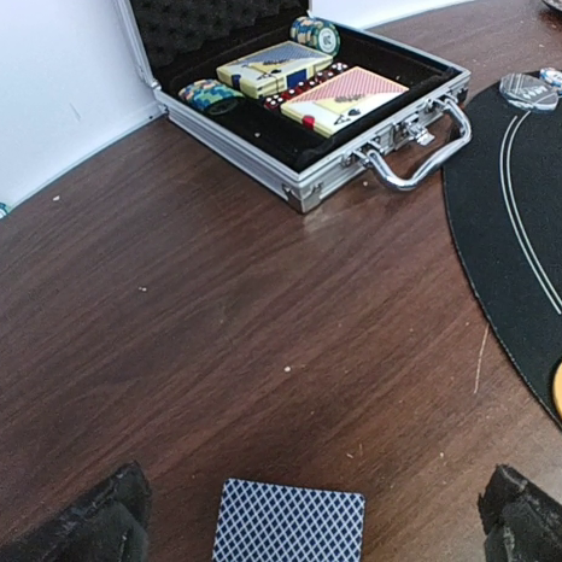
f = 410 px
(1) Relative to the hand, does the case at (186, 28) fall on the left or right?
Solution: Left, no doubt.
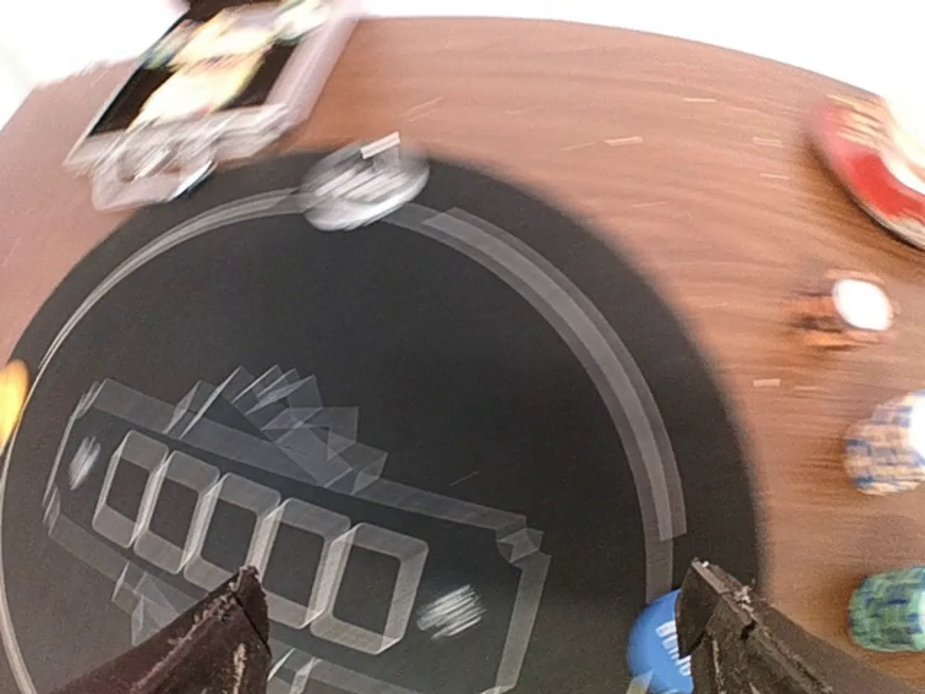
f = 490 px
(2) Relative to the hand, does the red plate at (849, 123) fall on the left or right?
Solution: Right, no doubt.
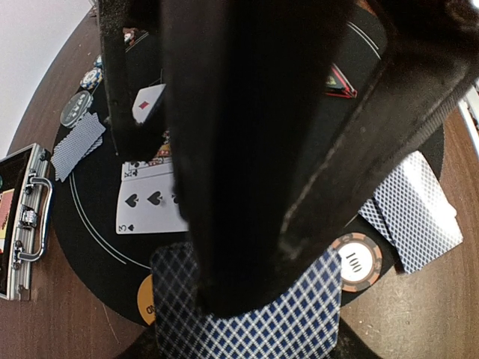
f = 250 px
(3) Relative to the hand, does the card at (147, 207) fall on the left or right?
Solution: Left, no doubt.
